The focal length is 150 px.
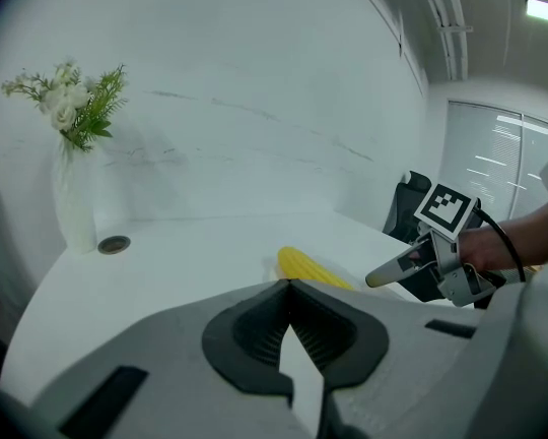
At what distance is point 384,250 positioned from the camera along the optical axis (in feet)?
1.26

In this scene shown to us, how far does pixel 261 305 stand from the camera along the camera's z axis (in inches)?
3.11

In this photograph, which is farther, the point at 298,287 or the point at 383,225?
the point at 383,225

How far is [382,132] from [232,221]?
1.02 m

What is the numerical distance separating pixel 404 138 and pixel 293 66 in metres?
1.27

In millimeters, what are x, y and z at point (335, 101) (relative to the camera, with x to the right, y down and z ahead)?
(248, -486, 495)

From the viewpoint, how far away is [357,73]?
1.603ft

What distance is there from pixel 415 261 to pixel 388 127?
3.560 feet

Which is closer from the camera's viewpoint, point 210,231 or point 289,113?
point 210,231

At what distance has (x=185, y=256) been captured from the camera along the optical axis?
264mm

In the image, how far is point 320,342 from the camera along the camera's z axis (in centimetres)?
7.5

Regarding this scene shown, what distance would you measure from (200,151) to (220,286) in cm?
32.4

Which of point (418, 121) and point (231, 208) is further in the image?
point (418, 121)

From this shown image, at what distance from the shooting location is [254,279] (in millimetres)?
244

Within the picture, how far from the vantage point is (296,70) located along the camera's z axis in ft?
1.23

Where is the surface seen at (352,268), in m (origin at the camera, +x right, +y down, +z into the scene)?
(0.166, 0.108, 0.298)

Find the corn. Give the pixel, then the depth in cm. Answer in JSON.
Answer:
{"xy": [311, 267], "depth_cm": 22.9}

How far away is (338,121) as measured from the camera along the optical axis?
54.3 centimetres

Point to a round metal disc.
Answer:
(115,245)
